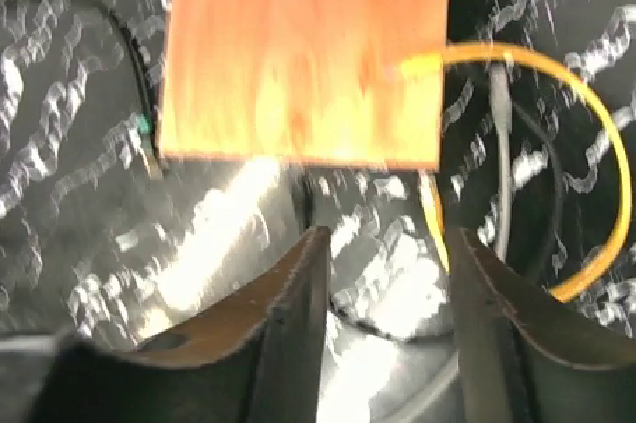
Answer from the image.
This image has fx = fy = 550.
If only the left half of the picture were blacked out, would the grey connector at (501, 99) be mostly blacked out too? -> no
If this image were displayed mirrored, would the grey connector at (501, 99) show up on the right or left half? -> left
